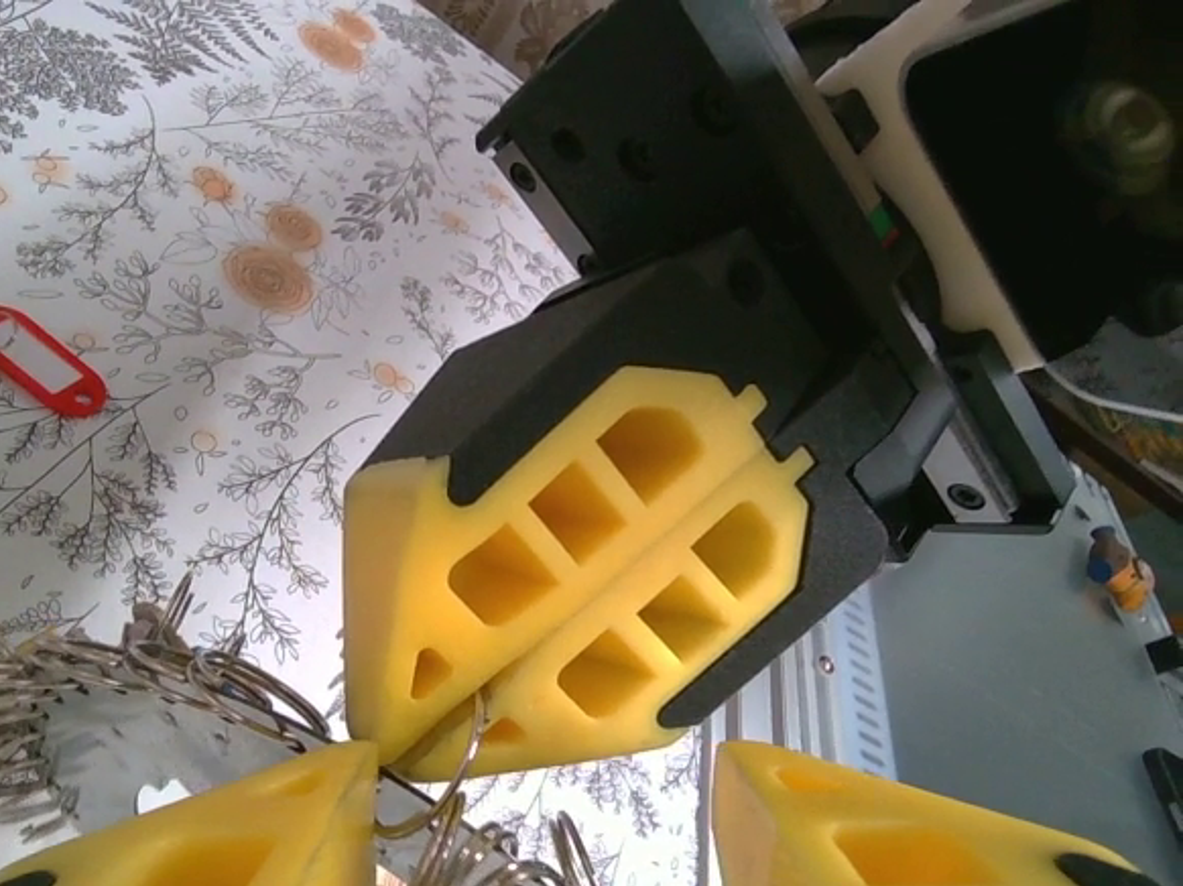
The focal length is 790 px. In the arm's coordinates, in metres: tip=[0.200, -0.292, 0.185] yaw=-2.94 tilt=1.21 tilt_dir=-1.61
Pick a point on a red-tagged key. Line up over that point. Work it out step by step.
Red-tagged key: at (33, 362)
Spot straight below the gripper: (530, 792)
Offset right in the picture ≈ -0.104 m
Offset up in the picture ≈ 0.170 m
Picture right, in the arm's axes = (cos(yaw), sin(yaw)) = (cos(-2.94), sin(-2.94)) = (-0.980, -0.200)
Picture up, in the arm's axes = (-sin(yaw), cos(yaw)) = (0.200, -0.980)
Move = offset right * picture right + offset up * picture up = -0.104 * (-0.980, -0.200) + 0.170 * (0.200, -0.980) = (0.136, -0.146) m
Goal = tip + move = (0.200, -0.292) + (0.136, -0.146) = (0.336, -0.438) m
Distance to move = sqrt(0.136^2 + (-0.146)^2) = 0.200 m
Lined up to begin with (within 0.02 m)? 0.200 >= 0.02, so no
